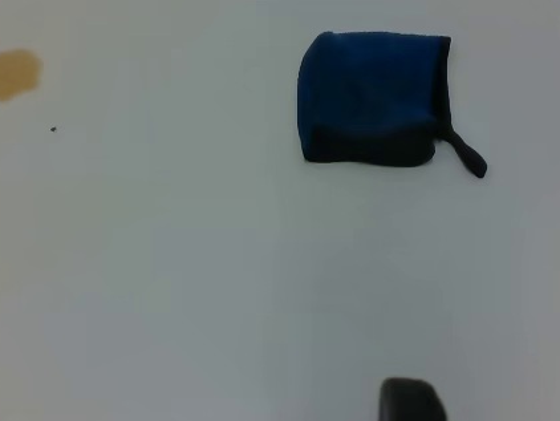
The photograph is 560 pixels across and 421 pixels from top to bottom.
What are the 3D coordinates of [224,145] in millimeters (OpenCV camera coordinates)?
(-41, -48, 592)

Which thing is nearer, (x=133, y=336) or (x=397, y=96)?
(x=133, y=336)

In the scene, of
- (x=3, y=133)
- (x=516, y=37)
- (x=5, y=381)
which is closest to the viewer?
(x=5, y=381)

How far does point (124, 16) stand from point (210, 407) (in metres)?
0.335

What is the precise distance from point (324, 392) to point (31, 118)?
0.974 feet

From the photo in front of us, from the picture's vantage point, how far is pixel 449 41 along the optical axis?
647mm

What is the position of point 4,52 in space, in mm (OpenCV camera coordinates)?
(-217, -124, 631)

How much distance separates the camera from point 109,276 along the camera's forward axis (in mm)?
532

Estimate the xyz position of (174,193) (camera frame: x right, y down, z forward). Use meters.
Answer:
(-0.075, -0.012, 0.568)

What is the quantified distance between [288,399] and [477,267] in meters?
0.157

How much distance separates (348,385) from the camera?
49.9cm

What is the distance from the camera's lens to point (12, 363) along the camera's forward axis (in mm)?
498

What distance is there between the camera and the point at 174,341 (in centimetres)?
51.0

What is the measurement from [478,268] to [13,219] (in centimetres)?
31.7

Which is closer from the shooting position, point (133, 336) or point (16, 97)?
point (133, 336)

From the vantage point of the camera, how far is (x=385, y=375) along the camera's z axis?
504mm

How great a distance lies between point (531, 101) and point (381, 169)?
0.134 meters

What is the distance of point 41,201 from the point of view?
0.561 m

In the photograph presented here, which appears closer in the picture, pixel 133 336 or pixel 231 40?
pixel 133 336

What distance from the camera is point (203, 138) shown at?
59.5 centimetres

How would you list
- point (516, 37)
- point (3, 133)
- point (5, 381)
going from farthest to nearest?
1. point (516, 37)
2. point (3, 133)
3. point (5, 381)

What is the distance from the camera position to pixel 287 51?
643 mm

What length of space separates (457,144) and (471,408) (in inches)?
7.73
